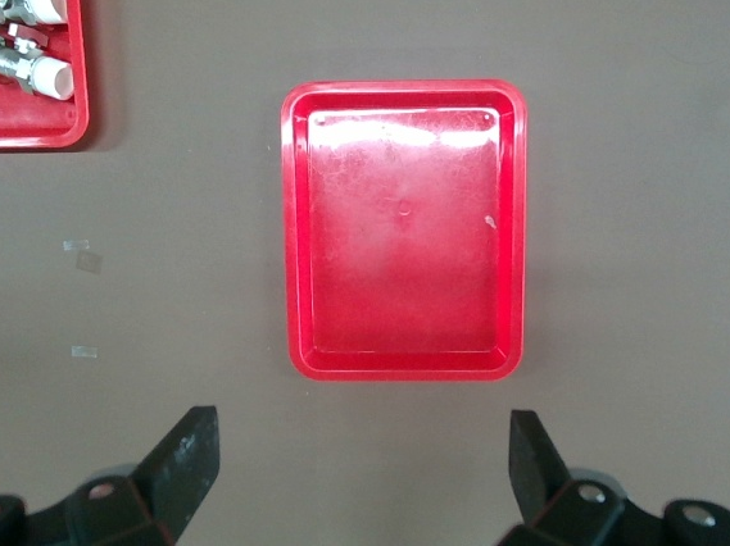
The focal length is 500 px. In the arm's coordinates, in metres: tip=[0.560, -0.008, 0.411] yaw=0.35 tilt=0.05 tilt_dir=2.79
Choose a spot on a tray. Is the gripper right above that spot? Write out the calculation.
Tray: at (406, 173)
Going straight down, the gripper lands at: (402, 261)
Offset right in the picture ≈ 0.005 m
Offset up in the picture ≈ 0.100 m
Picture right, in the arm's axes = (cos(yaw), sin(yaw)) = (cos(0.35), sin(0.35)) = (0.939, 0.343)
Picture up, in the arm's axes = (-sin(yaw), cos(yaw)) = (-0.343, 0.939)
Move = offset right × picture right + offset up × picture up = 0.005 × (0.939, 0.343) + 0.100 × (-0.343, 0.939) = (-0.030, 0.096) m
Goal = tip + move = (0.560, -0.008) + (-0.030, 0.096) = (0.530, 0.088) m
Length of the move = √((-0.030)² + 0.096²) = 0.101 m
Lined up (within 0.02 m)? 0.101 ≥ 0.02, so no
